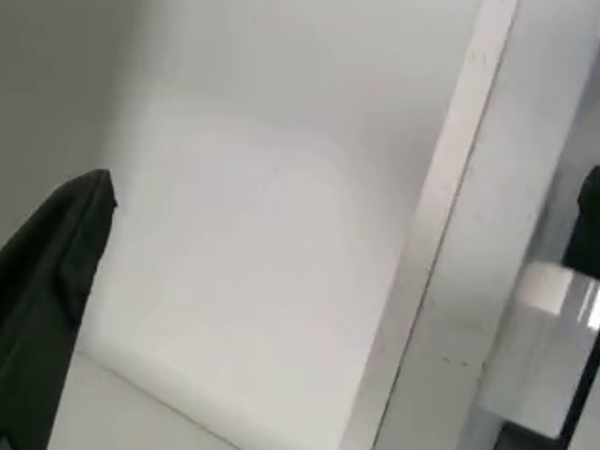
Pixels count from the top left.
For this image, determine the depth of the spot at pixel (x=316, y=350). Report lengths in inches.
14

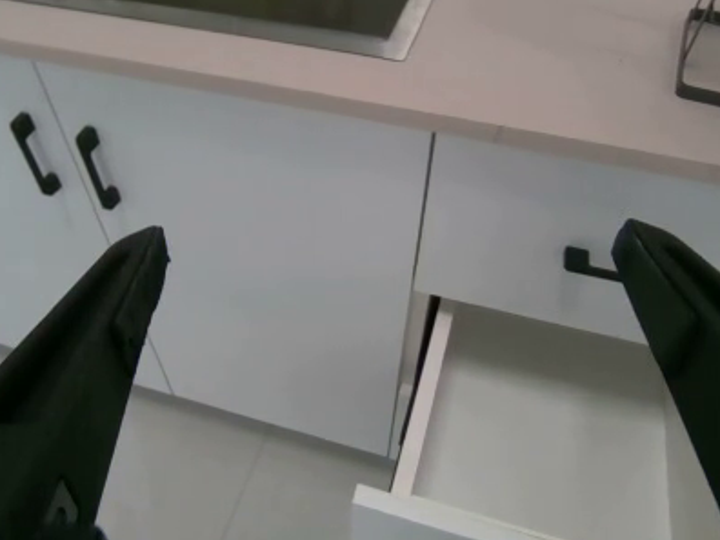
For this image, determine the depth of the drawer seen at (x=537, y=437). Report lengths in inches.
28

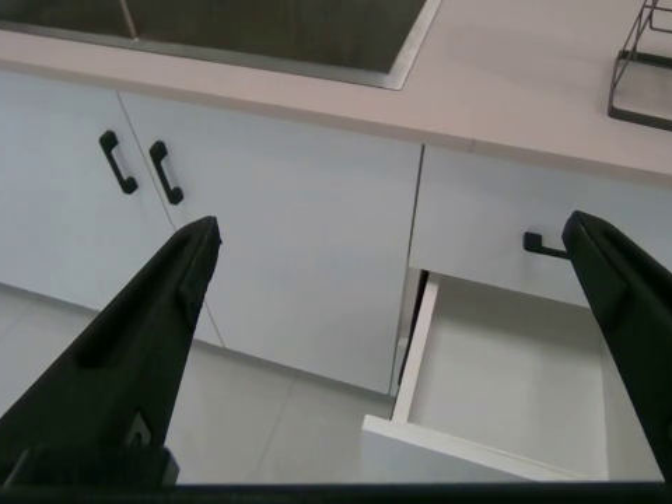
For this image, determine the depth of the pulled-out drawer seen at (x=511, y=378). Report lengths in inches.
28

